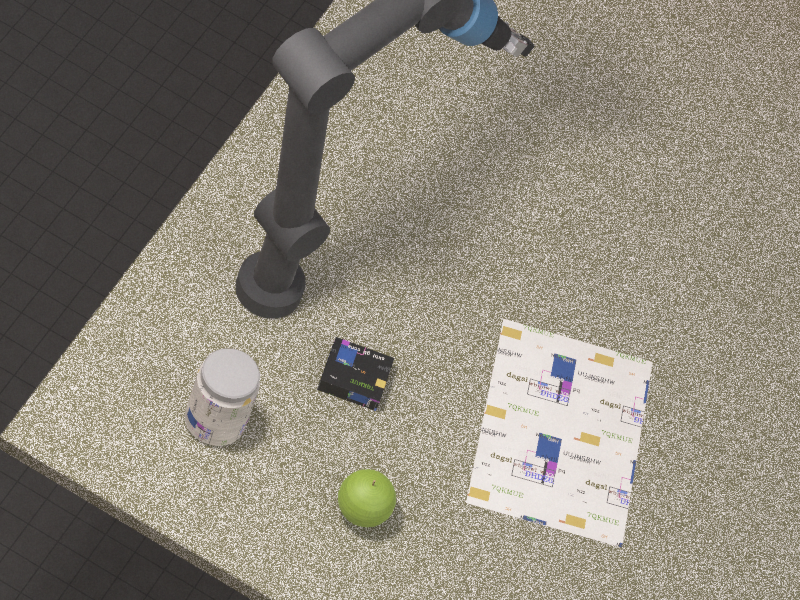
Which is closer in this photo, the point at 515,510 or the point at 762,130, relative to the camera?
the point at 515,510

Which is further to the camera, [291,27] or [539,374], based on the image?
[291,27]

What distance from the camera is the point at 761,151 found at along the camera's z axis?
14.076ft

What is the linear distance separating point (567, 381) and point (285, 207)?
0.490 meters

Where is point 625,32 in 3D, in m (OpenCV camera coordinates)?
(0.327, -0.388, 4.356)

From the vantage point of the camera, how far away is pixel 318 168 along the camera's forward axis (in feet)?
12.105

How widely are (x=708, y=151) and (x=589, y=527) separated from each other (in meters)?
0.668

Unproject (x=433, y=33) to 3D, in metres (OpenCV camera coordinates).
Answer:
(0.048, -0.379, 4.272)

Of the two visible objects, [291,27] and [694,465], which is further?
[291,27]

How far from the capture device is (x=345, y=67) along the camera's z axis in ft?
11.481

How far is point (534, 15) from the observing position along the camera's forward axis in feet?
14.219

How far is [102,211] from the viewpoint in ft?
16.440

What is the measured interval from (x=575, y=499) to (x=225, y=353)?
50.5cm

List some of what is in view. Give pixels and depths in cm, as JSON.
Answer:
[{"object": "box", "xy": [355, 373], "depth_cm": 389.3}]

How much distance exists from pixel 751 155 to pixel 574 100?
0.265 meters

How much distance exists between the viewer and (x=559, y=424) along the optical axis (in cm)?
395.2

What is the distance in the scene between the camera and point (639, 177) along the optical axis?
421.3cm

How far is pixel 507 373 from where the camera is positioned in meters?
3.978
